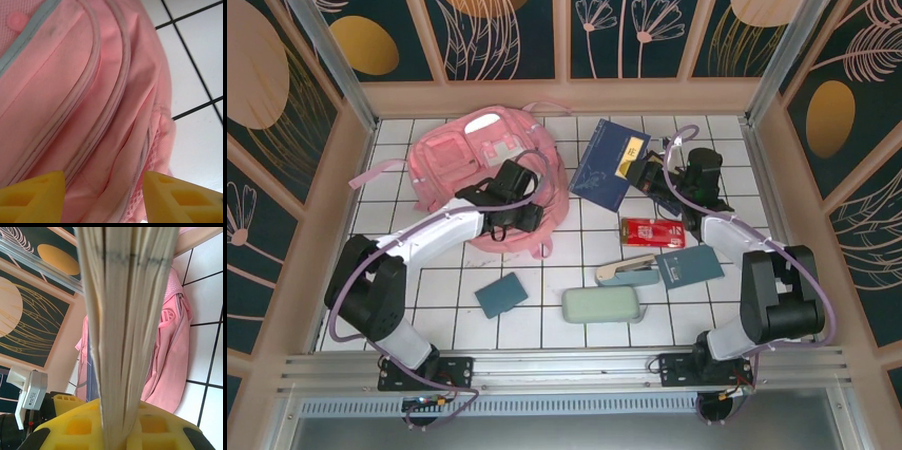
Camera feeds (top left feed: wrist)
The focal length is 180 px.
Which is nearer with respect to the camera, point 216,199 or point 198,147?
point 216,199

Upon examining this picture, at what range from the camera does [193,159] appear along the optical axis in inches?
7.69

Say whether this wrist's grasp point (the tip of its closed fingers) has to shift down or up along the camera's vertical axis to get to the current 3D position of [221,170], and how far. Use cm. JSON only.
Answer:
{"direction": "down", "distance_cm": 2.7}

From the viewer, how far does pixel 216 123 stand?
7.93 inches

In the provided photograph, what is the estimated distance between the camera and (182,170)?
0.193 metres

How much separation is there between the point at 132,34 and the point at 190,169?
0.146m

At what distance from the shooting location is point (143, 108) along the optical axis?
5.43 inches

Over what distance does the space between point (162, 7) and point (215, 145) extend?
16.3 cm

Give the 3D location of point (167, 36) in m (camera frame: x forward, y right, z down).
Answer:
(0.209, 0.062, -0.083)

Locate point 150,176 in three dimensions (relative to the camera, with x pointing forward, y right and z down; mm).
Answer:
(84, 17, 30)

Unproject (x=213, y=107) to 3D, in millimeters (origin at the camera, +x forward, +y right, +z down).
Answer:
(203, 110, -5)

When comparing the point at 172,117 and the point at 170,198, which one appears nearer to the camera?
the point at 170,198

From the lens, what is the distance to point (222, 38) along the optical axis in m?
0.213

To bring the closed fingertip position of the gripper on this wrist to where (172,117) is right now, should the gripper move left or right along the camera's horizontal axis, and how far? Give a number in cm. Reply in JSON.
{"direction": "right", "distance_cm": 6.8}

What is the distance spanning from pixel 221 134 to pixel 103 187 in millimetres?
145

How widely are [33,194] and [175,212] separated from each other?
0.052 metres

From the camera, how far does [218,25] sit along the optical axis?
0.214 m

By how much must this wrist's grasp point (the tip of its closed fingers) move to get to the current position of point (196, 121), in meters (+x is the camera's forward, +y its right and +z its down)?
(0.107, 0.094, -0.025)

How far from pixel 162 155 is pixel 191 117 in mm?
80

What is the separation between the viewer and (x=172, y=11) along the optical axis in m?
0.213

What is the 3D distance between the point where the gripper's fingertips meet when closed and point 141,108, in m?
0.064

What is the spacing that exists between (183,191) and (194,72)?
6.48 inches

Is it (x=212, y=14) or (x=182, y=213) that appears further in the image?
(x=212, y=14)

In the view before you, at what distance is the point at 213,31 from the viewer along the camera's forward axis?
21.3 cm

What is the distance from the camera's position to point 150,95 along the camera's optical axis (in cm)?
14.1
